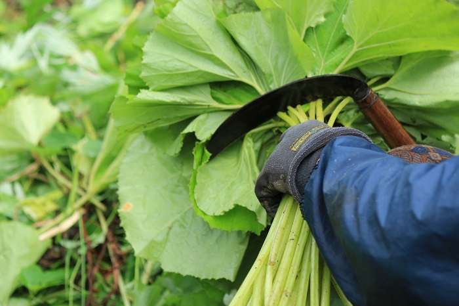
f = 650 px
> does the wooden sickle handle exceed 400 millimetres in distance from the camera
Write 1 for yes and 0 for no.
1
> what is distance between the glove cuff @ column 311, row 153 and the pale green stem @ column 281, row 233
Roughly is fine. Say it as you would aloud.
Ninety-three millimetres
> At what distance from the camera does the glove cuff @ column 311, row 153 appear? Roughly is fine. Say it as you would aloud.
Six hundred eighty-nine millimetres
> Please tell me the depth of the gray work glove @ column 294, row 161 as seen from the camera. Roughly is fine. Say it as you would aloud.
Six hundred seventy-nine millimetres
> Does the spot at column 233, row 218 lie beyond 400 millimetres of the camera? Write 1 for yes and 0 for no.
1
